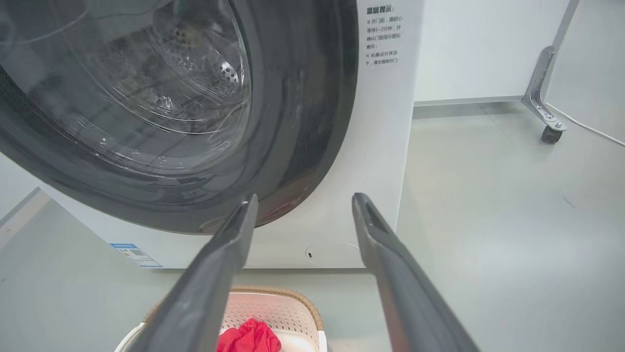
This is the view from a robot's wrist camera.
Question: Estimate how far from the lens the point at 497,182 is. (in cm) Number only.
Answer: 62.9

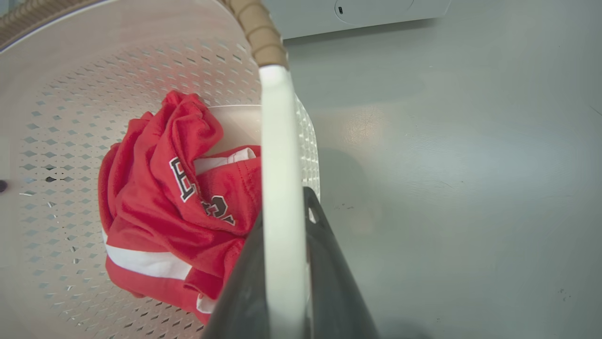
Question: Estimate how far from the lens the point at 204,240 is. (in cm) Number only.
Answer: 14.4

